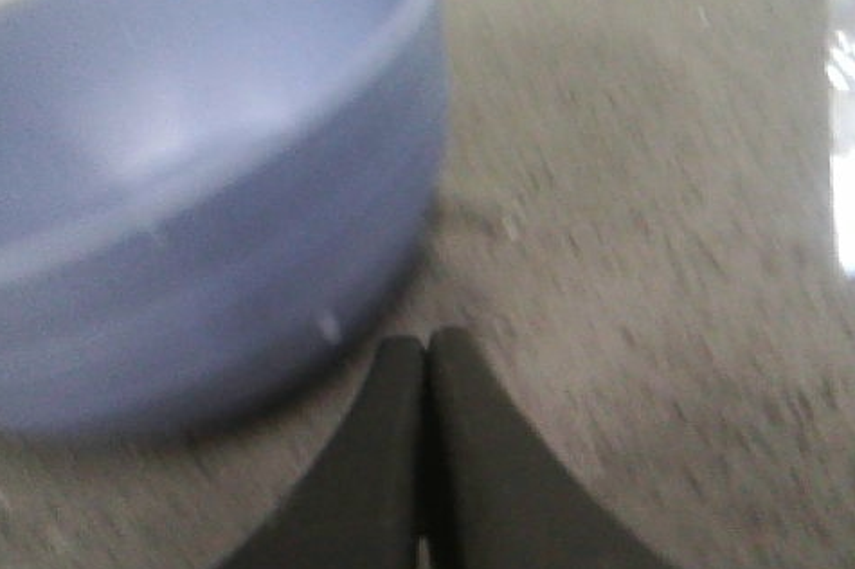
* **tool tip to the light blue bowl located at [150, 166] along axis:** 155mm
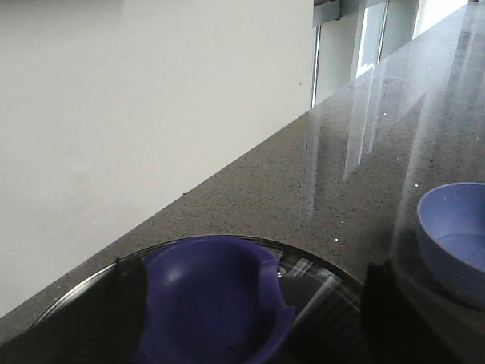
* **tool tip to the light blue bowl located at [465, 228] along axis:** 283mm
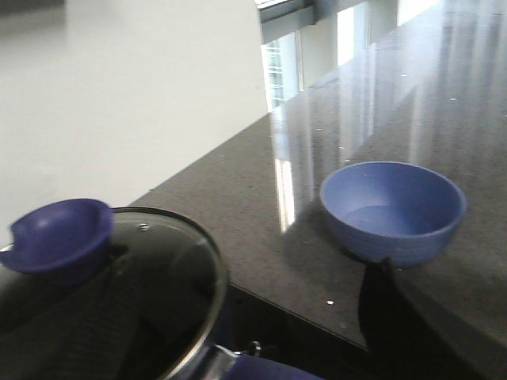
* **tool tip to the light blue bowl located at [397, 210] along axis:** 335mm
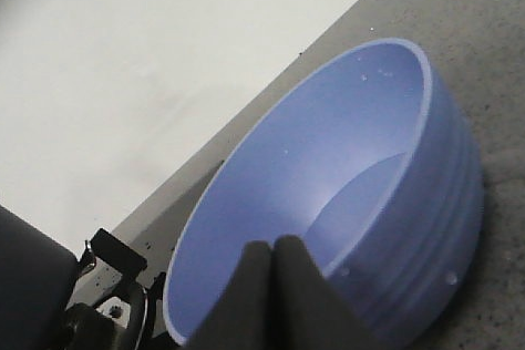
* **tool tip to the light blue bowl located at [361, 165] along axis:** 173mm
